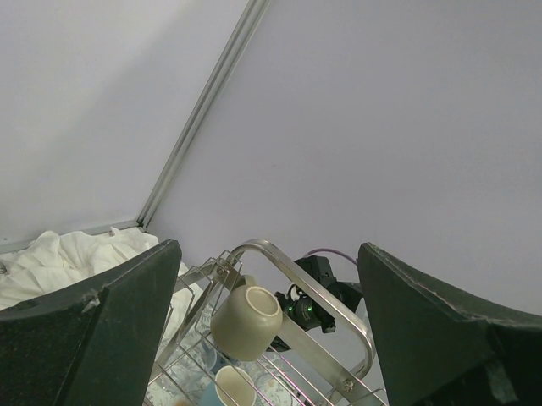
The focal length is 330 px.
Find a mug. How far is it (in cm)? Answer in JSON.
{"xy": [246, 325], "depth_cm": 31.0}
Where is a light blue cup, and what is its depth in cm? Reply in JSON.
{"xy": [229, 378], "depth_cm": 60.2}
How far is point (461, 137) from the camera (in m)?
0.619
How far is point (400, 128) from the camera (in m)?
0.666
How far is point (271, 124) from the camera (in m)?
0.792
